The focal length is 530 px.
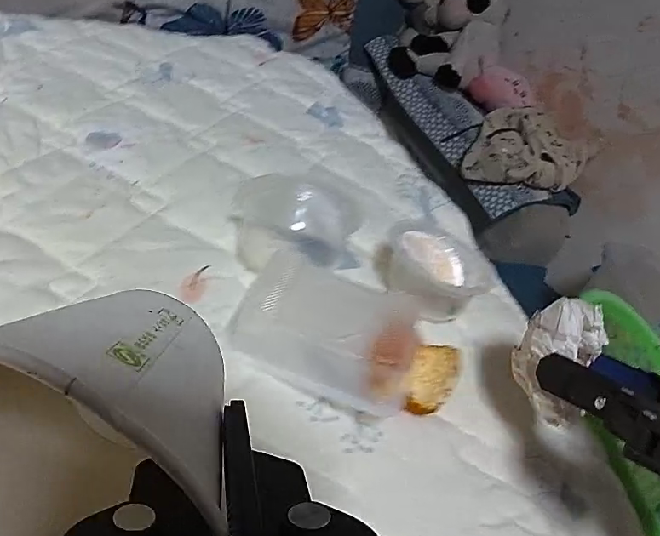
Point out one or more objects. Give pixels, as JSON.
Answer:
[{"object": "flattened cup", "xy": [42, 403]}]

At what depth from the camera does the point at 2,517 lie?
10.7 centimetres

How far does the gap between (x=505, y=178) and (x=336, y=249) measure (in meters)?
0.84

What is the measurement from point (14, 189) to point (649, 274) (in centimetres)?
113.7

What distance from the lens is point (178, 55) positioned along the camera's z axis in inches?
17.23

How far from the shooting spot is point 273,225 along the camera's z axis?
313 mm

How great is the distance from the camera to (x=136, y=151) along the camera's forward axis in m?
0.30

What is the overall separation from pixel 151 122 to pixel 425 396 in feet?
0.81

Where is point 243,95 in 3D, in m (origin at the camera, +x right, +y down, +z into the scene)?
(-0.070, -0.148, 0.428)

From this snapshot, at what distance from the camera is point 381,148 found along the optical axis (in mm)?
471

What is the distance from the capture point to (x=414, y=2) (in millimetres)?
1313

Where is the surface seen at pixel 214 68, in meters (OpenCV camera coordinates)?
(-0.099, -0.183, 0.447)

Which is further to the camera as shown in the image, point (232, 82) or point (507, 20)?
point (507, 20)

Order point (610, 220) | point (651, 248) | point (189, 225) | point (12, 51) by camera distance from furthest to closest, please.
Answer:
point (610, 220)
point (651, 248)
point (12, 51)
point (189, 225)

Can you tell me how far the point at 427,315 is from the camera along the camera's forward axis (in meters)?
0.32

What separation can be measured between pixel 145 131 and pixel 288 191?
104 mm

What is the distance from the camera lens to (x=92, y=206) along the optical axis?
0.831ft

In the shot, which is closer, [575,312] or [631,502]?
[575,312]
